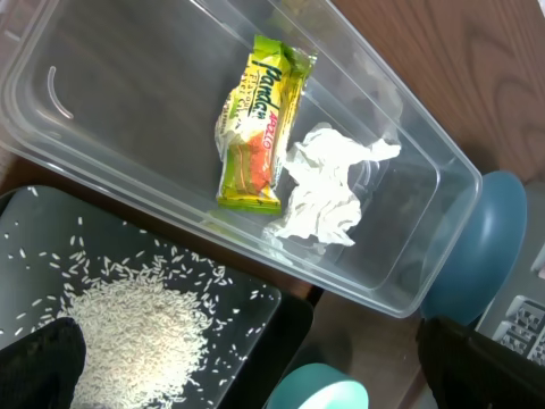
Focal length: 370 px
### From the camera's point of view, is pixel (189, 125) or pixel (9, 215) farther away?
pixel (189, 125)

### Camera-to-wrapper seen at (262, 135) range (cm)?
25.3 centimeters

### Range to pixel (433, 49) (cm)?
38.9 centimeters

